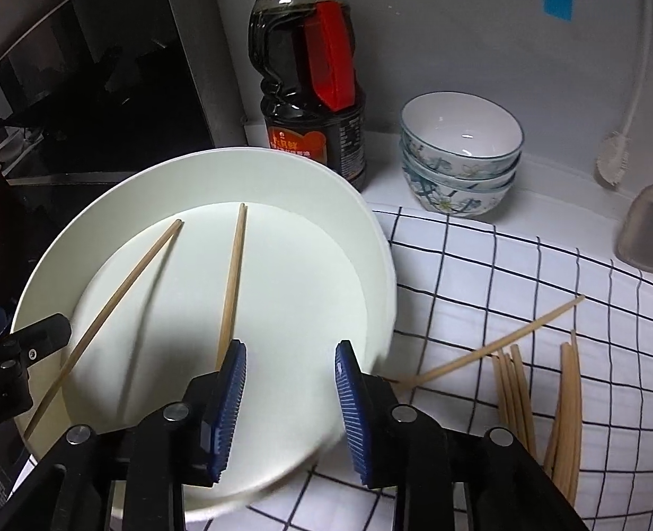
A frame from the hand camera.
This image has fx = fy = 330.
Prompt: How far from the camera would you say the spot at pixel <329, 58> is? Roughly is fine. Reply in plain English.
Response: Close to 22 centimeters.

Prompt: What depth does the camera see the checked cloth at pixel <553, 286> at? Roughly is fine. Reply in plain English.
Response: Somewhere near 24 centimeters.

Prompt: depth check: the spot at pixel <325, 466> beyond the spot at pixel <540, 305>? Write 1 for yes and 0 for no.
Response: 0

